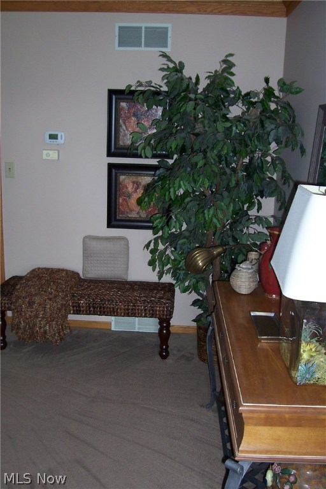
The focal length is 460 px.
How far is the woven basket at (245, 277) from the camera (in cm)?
222.3
